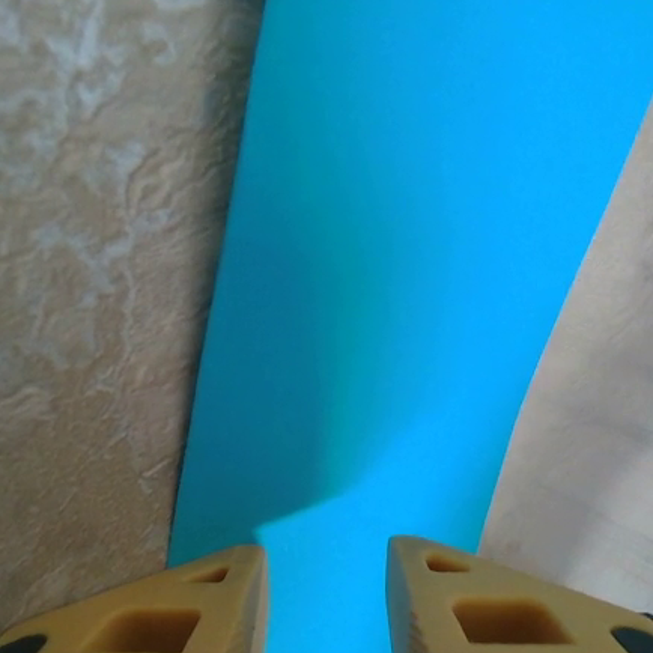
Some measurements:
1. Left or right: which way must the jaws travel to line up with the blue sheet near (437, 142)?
right
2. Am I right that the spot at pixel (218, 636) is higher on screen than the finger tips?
no
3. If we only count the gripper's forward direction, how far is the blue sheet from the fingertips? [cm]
2.4cm
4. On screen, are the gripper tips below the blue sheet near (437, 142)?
yes
